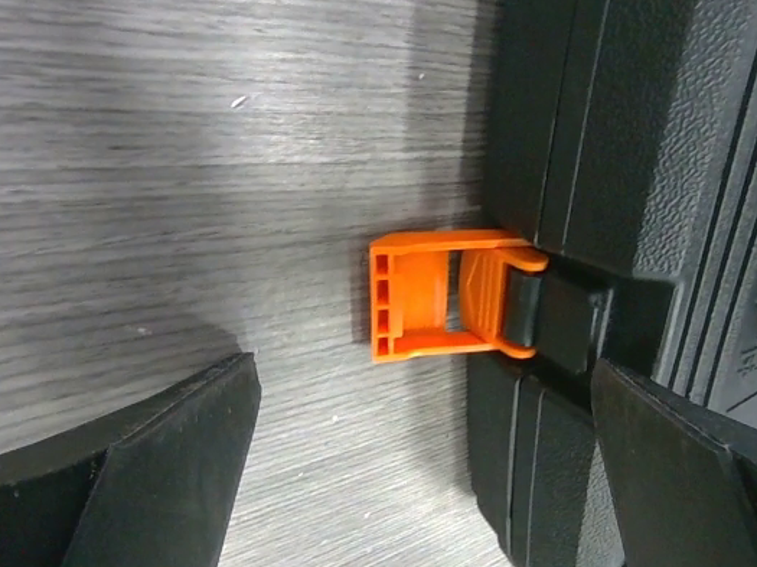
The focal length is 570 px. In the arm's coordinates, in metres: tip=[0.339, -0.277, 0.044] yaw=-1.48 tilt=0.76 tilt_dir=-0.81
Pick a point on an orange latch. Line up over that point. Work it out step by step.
Orange latch: pixel (410, 263)
Where the gripper would land: (381, 336)
Offset right in the image ≈ 0.011 m
Offset up in the image ≈ 0.020 m
Image right, in the arm's axes = (cos(yaw), sin(yaw)) = (cos(-1.48), sin(-1.48)) = (0.091, -0.996)
Image up, in the arm's axes = (-sin(yaw), cos(yaw)) = (0.996, 0.091)
Move = offset right × image right + offset up × image up = 0.011 × (0.091, -0.996) + 0.020 × (0.996, 0.091) = (0.021, -0.009) m
New position = tip + move = (0.339, -0.277) + (0.021, -0.009) = (0.360, -0.286) m
Distance to move = √(0.021² + (-0.009)²) = 0.023 m
Lined up before the move (within 0.02 m)? 0.023 ≥ 0.02, so no
